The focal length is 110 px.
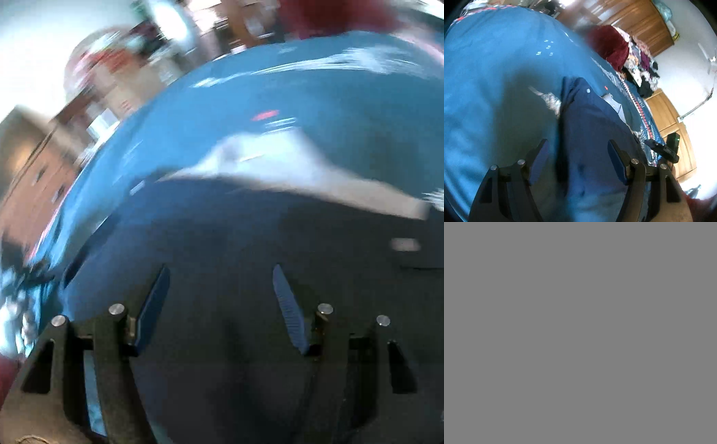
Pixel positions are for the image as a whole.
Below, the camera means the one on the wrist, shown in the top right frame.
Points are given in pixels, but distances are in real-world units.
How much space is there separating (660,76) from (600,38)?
4.327 ft

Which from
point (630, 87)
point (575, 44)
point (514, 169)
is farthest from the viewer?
point (630, 87)

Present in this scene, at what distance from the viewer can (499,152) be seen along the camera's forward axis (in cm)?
9.3

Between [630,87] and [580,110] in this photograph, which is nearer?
[580,110]

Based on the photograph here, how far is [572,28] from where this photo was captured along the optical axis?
1162mm

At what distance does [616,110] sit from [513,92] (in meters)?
0.422

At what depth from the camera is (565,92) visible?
10.03 inches

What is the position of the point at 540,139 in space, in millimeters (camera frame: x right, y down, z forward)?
(-59, 38, 148)

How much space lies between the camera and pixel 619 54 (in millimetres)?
1217

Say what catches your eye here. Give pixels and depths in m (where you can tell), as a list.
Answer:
- wooden wardrobe [640,19]
- dark navy garment [592,123]: 0.253 m
- dark red blanket [610,44]: 1.142 m
- blue bedspread [495,72]: 0.122 m
- metal button [588,90]: 0.320 m

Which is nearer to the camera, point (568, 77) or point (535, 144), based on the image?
point (535, 144)

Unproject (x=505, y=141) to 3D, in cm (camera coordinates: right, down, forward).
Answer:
(-9.5, 3.5, 10.5)

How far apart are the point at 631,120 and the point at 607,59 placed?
101.8 cm

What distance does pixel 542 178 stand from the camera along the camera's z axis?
0.115 meters

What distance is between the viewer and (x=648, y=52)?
1370 millimetres

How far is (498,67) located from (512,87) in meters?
0.052

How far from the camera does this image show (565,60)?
13.57 inches

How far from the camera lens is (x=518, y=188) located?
4.3 cm
